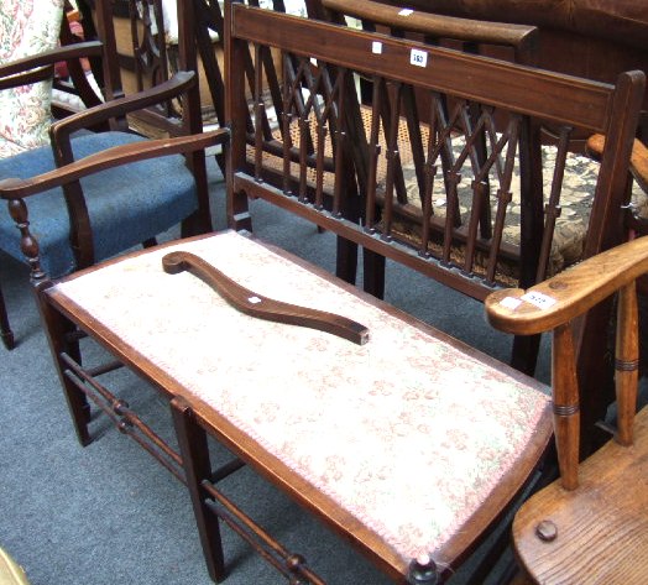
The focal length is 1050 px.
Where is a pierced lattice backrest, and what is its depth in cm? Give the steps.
Position in the image: (429, 146)
Edge pixels: (233, 87), (622, 202)
Size in the image = √((622 - 233)² + (202 - 87)²) = 406 px
Physical size ≈ 85.4 cm
Distance = focal length · physical size / size in the image = 1050 · 85.4 / 406 = 220.9 cm
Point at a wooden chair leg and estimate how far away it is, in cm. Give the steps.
Position in the image: (194, 485)
Edge pixels: (181, 398), (219, 581)
Size in the image = √((219 - 181)² + (581 - 398)²) = 187 px
Physical size ≈ 37.8 cm
Distance = focal length · physical size / size in the image = 1050 · 37.8 / 187 = 212.2 cm
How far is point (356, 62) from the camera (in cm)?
216.3
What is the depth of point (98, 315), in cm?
226.4
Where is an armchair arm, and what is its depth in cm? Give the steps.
Position in the image: (115, 111)
Edge pixels: (52, 141), (194, 74)
Size in the image = √((194 - 52)² + (141 - 74)²) = 157 px
Physical size ≈ 39.0 cm
Distance = focal length · physical size / size in the image = 1050 · 39.0 / 157 = 260.8 cm
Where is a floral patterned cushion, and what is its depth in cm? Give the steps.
Position in the image: (329, 388)
Edge pixels: (88, 273), (503, 474)
Size in the image = √((503 - 88)² + (474 - 273)²) = 461 px
Physical size ≈ 88.0 cm
Distance = focal length · physical size / size in the image = 1050 · 88.0 / 461 = 200.4 cm
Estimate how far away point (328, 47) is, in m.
2.211
